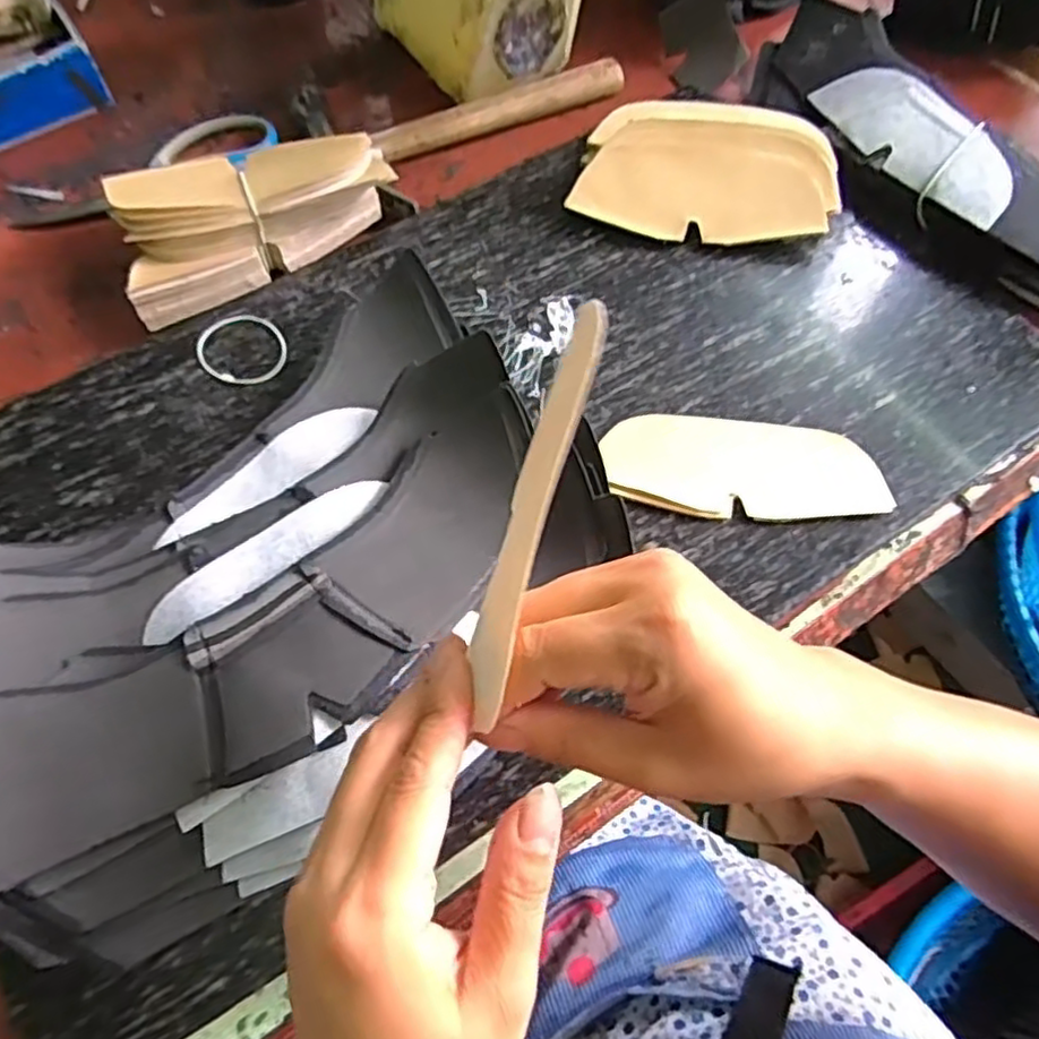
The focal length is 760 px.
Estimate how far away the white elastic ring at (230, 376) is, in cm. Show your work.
Edges: (194, 350), (288, 350)
Physical span: about 5.9 cm
Span in the image = 288 - 194 = 94 px
Distance from the camera = focal length * physical span / span in the image = 760 * 5.9 / 94 = 47.7 cm
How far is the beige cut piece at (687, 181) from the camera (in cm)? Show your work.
Edges: (571, 188), (841, 208)
Physical span: about 18.6 cm
Span in the image = sqrt((841 - 571)^2 + (208 - 188)^2) = 271 px
Distance from the camera = focal length * physical span / span in the image = 760 * 18.6 / 271 = 52.2 cm
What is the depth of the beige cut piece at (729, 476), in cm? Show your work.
Edges: (602, 458), (888, 483)
Physical span: about 16.6 cm
Span in the image = sqrt((888 - 602)^2 + (483 - 458)^2) = 287 px
Distance from the camera = focal length * physical span / span in the image = 760 * 16.6 / 287 = 44.0 cm
